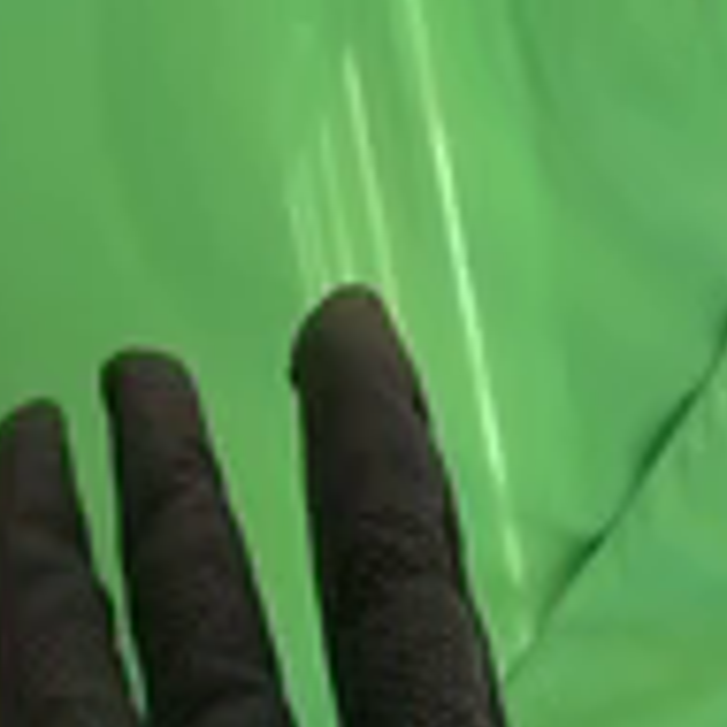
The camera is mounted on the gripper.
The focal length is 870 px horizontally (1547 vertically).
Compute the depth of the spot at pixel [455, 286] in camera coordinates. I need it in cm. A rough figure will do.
Roughly 145 cm.
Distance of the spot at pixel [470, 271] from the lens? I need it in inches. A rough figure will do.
The camera is 57 in from the spot at pixel [470, 271].
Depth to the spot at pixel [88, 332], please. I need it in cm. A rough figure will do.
Looks like 127 cm.
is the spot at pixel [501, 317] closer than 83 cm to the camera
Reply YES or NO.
NO.
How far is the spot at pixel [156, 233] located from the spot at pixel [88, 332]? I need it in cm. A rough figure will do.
Approximately 14 cm.
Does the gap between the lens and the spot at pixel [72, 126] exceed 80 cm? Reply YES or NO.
YES.
